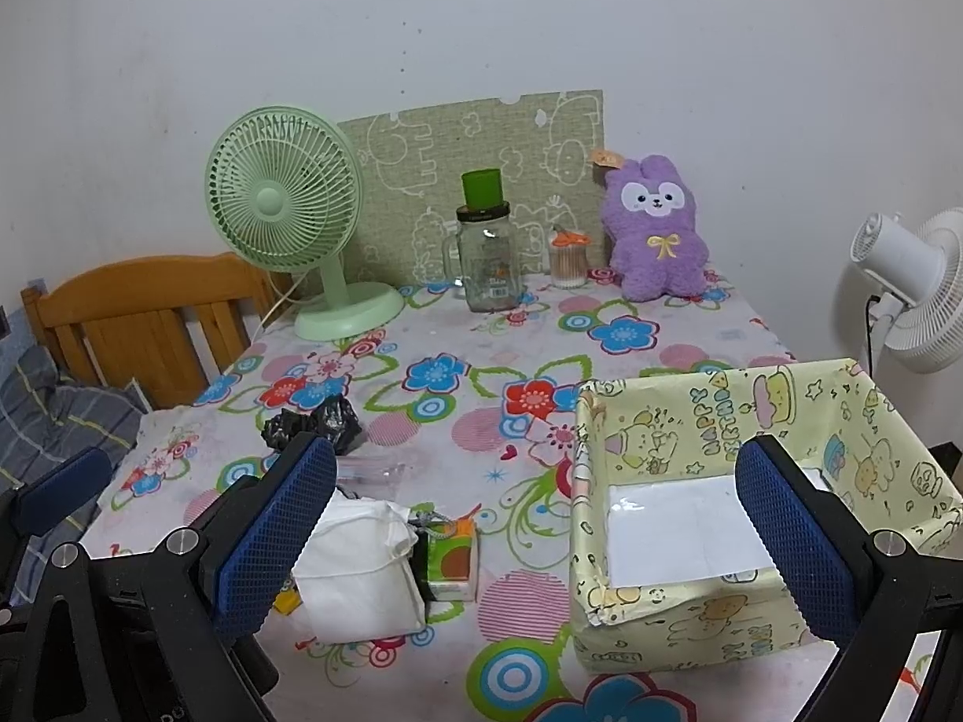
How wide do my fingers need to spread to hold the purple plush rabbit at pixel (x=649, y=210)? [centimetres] Approximately 11.9cm
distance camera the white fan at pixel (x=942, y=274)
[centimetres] Approximately 56.6cm
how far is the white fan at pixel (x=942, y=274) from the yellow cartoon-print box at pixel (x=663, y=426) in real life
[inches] Approximately 24.9in
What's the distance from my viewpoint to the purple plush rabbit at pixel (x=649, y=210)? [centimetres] Approximately 64.2cm
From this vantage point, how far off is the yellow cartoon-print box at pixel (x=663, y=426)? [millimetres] Approximately 301mm
